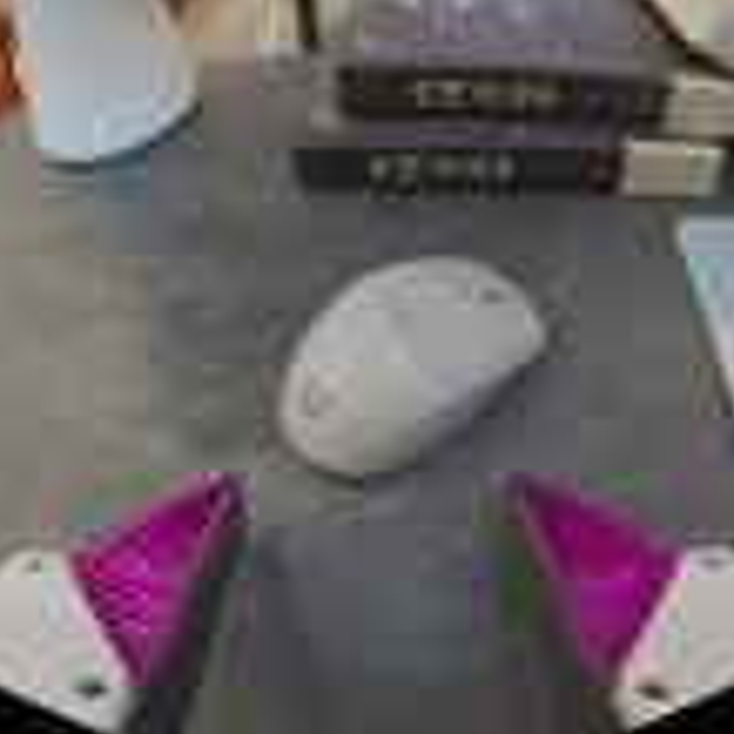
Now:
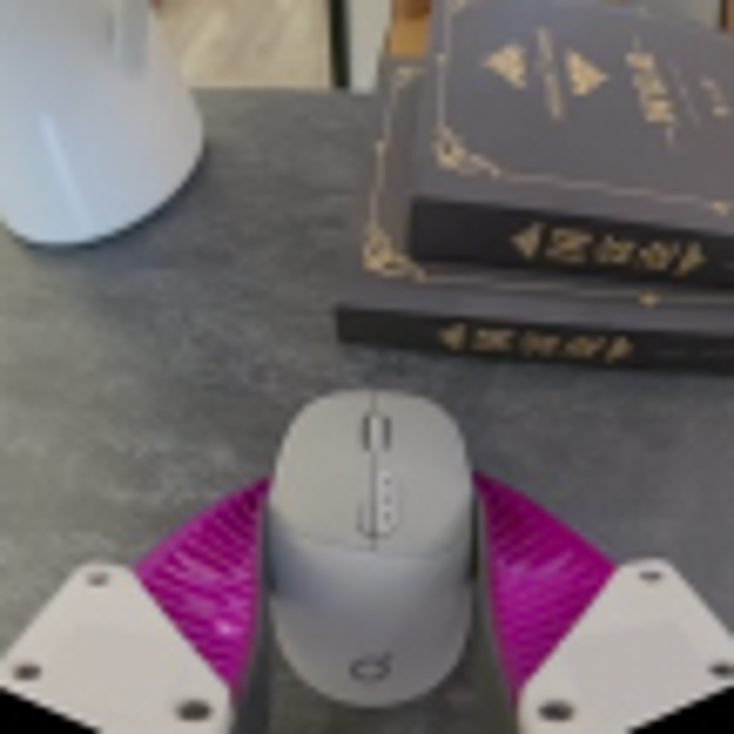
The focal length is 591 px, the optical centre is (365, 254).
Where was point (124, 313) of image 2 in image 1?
[142, 192]
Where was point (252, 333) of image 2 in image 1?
[237, 191]
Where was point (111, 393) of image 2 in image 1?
[132, 239]
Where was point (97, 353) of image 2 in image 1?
[121, 217]
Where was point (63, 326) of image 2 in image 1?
[95, 207]
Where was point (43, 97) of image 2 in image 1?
[85, 42]
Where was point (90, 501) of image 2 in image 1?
[113, 304]
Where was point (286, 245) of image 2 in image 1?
[261, 142]
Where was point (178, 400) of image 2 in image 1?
[183, 235]
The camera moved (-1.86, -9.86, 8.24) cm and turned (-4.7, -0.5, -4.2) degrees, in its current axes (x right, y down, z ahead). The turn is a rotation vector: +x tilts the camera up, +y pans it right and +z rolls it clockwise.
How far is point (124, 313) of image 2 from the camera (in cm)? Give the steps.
Match in image 1: (142, 192)
Lens distortion: too large to triangulate
Depth ≈ 24.4 cm
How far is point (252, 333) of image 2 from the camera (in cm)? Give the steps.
Match in image 1: (237, 191)
Lens distortion: small
Without the rotation = (237, 191) rotated by (4.7, 0.5, 4.2) degrees = (248, 132)
Parallax in y = 132 - 333 = -201 px
Pixels from centre = 132 - 254 = -122 px
Depth = (focal length * move down - pixels from centre * move ahead) / parallax = (591 * (-9.86) - (-122) * 8.24) / (-201) = (-5827.26 - (-1005.28)) / (-201) = -4821.98 / (-201) = 24.0 cm
